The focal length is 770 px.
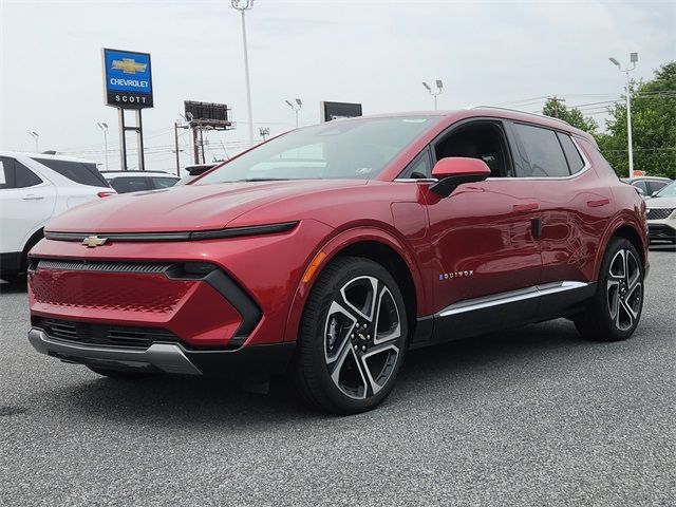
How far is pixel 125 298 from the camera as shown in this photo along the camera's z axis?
11.0 feet

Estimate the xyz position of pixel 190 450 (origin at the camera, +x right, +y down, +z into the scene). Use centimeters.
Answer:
(-62, 82, 321)

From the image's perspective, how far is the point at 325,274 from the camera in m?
3.58

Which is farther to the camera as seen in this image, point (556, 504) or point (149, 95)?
point (149, 95)

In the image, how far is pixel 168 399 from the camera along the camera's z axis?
401cm

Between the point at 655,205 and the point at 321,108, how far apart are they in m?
19.9

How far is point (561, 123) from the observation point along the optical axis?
5.85 m

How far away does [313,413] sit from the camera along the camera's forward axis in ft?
12.1

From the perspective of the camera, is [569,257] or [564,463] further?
[569,257]

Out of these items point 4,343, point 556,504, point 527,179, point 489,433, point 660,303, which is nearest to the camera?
point 556,504

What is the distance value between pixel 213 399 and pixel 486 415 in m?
1.39

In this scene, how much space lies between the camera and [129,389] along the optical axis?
427 centimetres

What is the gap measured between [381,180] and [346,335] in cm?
89

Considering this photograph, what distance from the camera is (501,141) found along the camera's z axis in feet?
16.3

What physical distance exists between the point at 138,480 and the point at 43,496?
1.09 feet

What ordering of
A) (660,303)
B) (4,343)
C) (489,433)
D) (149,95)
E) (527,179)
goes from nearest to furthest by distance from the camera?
(489,433) → (527,179) → (4,343) → (660,303) → (149,95)

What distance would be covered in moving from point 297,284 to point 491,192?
164cm

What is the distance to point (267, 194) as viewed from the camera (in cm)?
361

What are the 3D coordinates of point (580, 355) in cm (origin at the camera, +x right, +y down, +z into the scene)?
(162, 68, 513)

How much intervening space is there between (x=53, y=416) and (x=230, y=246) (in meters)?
1.34

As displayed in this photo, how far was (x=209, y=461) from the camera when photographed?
307 cm

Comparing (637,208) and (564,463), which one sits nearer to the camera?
(564,463)

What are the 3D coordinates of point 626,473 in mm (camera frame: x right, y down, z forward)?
(1096, 835, 2910)
